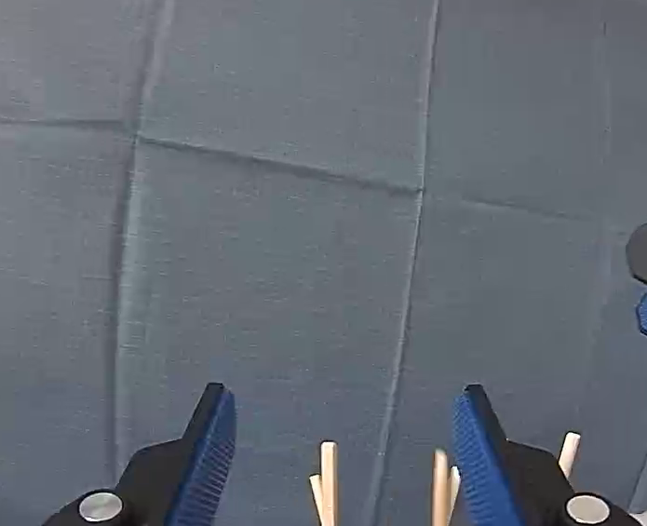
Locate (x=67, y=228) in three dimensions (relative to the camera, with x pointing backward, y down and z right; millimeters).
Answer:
(-336, -21, -161)

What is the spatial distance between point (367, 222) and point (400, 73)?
11.5cm

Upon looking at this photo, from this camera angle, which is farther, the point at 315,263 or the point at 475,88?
the point at 475,88

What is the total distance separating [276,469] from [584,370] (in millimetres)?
295

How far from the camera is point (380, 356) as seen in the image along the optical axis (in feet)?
1.357

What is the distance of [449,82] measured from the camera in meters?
0.421

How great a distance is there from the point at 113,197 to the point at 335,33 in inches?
7.54

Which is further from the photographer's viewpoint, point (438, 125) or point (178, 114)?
point (438, 125)

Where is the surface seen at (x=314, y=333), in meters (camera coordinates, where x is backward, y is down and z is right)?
(-0.396, 0.049, -0.007)

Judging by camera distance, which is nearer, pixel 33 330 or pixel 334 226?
pixel 33 330

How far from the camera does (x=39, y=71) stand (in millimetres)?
322

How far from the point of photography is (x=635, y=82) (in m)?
0.495

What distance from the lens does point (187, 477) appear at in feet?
0.292

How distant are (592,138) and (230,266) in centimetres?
34.3

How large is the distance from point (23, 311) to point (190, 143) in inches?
6.02

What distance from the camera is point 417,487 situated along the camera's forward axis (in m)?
0.436

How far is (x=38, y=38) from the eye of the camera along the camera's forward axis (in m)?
0.320

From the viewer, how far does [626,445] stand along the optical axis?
0.525m

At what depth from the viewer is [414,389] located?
0.425 metres

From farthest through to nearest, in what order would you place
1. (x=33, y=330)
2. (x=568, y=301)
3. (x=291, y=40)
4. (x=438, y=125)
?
(x=568, y=301), (x=438, y=125), (x=291, y=40), (x=33, y=330)

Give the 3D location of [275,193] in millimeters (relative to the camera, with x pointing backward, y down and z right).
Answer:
(-379, -46, -32)

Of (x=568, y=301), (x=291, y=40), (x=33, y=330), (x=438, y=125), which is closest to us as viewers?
(x=33, y=330)

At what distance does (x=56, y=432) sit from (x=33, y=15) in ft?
0.903
